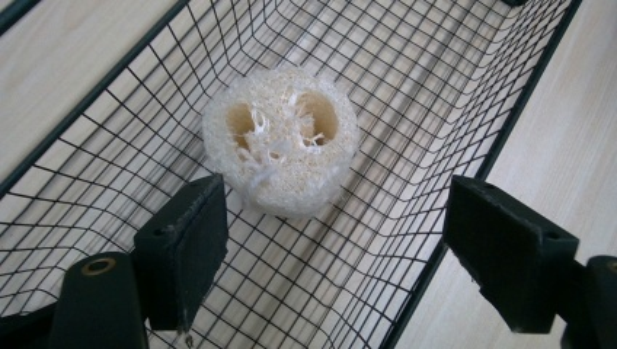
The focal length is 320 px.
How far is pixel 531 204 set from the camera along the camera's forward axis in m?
0.214

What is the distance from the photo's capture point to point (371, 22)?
0.232 m

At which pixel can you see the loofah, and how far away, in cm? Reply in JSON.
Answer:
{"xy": [280, 138], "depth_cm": 12.1}

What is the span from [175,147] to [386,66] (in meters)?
0.154

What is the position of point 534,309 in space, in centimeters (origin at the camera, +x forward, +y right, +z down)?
(6.6, 4.8, 2.8)

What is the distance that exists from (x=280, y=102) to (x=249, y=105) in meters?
0.012

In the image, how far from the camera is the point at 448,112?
0.221 m

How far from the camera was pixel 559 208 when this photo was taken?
8.48 inches

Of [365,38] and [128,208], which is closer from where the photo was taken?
[128,208]

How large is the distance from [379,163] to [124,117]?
0.166m

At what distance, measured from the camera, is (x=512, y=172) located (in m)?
0.218

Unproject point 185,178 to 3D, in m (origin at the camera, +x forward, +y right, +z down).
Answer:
(0.196, -0.076, 0.002)

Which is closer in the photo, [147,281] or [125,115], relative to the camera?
[147,281]

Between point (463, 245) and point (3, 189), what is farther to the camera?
point (3, 189)

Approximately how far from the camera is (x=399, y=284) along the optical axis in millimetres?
194

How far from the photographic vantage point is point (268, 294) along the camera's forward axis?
18.6cm

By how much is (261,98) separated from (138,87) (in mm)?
117

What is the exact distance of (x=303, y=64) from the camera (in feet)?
0.719
